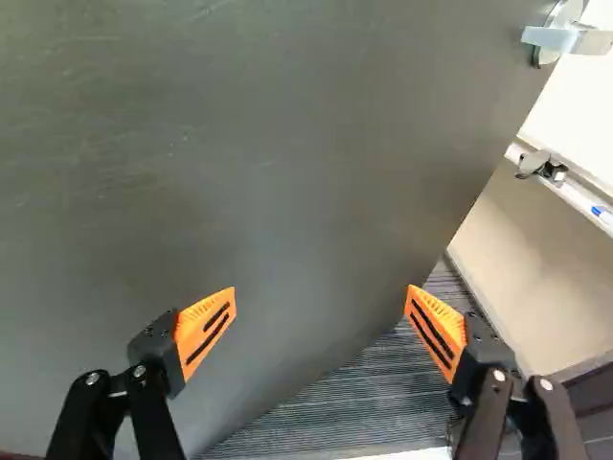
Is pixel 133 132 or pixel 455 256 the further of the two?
pixel 455 256

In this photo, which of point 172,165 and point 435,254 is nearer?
point 172,165

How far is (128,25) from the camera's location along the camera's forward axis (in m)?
0.114

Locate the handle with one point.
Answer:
(565,40)

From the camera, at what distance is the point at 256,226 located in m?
0.241

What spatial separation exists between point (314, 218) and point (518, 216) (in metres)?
1.090

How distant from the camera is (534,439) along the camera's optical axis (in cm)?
8.9

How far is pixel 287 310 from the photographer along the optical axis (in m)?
0.397

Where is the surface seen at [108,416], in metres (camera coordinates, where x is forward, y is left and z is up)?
(0.099, 0.094, -0.080)

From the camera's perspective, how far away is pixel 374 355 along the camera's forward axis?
0.943 m

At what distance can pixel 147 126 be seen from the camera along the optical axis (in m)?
0.144

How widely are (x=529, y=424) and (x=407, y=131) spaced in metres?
0.274

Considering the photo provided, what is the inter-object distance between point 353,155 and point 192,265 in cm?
20.6

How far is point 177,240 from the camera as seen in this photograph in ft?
0.669

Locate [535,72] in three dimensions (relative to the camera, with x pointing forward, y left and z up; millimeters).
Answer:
(333, -336, 255)

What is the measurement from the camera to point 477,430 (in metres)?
0.080

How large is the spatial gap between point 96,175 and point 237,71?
0.114m

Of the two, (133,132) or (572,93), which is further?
(572,93)
